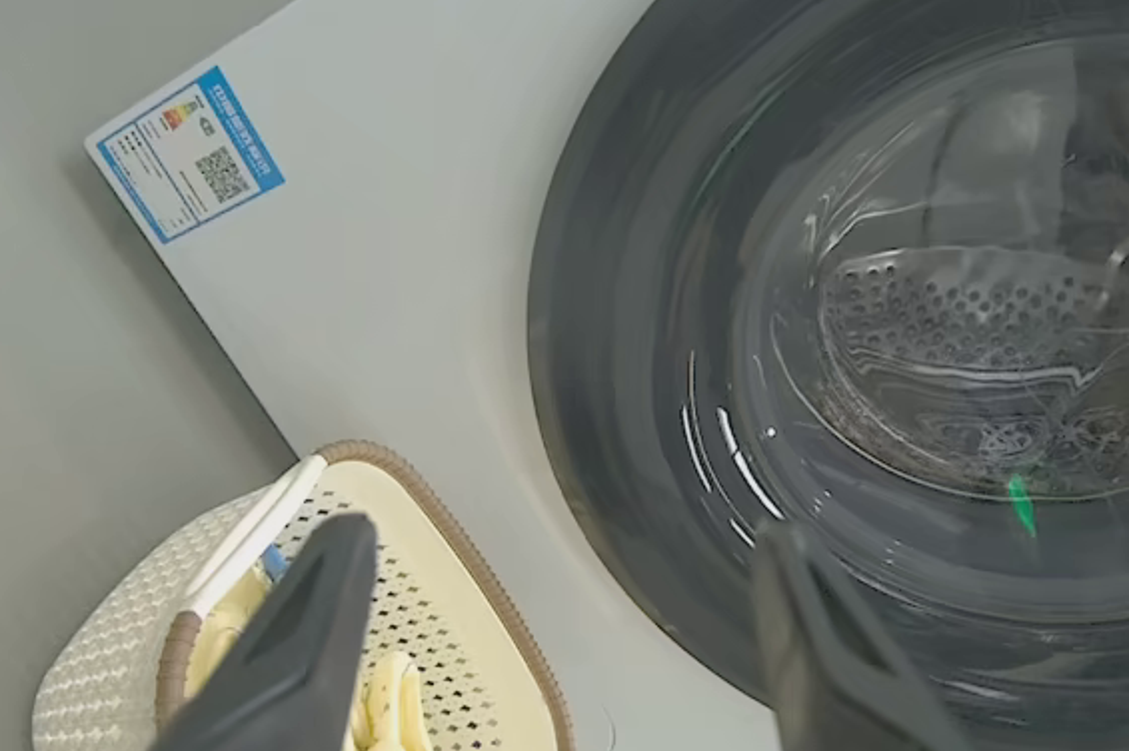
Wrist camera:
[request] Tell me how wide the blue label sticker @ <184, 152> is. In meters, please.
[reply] 0.062 meters
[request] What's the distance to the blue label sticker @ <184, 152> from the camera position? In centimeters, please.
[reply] 49.7 centimeters
